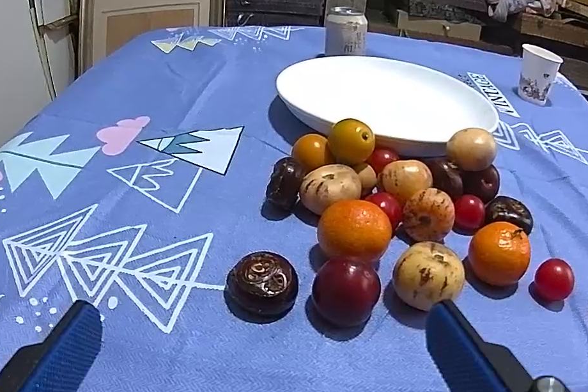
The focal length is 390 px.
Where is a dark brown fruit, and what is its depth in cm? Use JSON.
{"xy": [263, 286], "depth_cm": 22.0}
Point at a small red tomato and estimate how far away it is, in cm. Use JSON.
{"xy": [554, 277], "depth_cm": 21.2}
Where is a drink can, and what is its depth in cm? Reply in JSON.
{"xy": [344, 23], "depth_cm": 54.7}
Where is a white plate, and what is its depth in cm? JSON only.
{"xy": [412, 107], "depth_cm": 45.7}
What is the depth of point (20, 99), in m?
1.316
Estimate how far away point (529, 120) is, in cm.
46.1
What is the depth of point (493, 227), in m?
0.236
